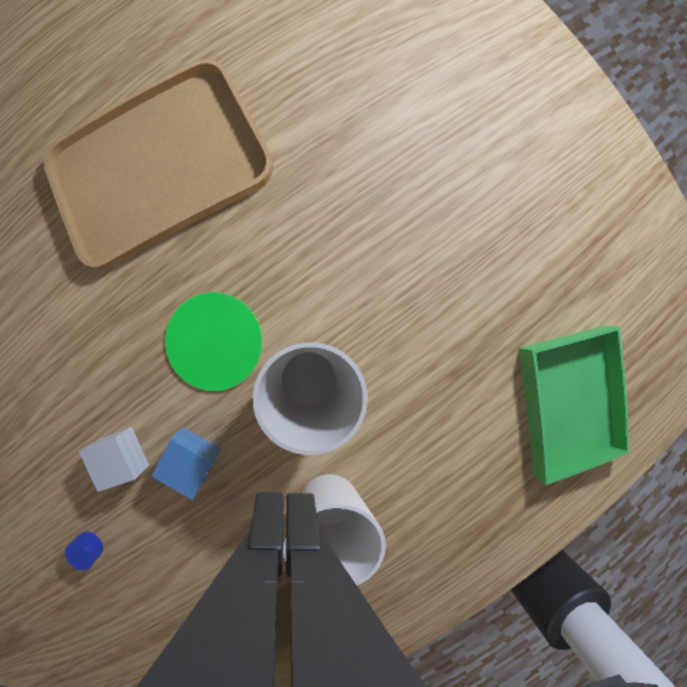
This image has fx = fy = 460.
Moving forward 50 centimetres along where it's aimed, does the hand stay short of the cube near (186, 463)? no
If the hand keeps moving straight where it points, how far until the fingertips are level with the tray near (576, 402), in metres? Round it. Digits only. 0.24
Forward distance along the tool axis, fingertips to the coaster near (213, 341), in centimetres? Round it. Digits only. 25
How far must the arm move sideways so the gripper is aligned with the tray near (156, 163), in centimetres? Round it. left: 12
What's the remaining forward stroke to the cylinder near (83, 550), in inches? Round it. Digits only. 9
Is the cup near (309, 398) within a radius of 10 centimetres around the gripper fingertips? no
